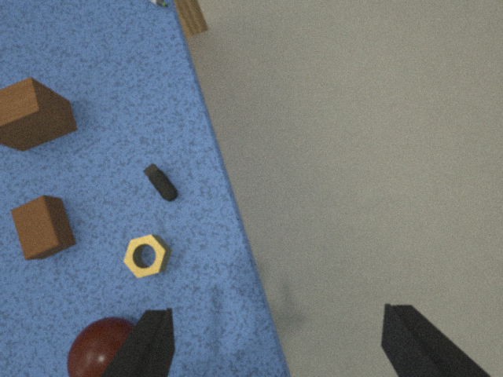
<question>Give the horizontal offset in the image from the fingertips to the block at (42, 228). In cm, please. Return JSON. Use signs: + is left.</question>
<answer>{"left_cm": 22.1}</answer>
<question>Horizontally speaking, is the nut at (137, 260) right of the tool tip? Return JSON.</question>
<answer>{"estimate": false}</answer>
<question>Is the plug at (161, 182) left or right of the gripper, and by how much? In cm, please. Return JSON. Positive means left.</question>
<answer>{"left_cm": 10.0}</answer>
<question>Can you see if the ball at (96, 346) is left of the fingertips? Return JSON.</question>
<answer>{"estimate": true}</answer>
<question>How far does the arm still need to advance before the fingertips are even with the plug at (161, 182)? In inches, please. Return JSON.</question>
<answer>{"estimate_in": 9.3}</answer>
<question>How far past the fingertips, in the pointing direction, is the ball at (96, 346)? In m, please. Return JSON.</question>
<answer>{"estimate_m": 0.141}</answer>
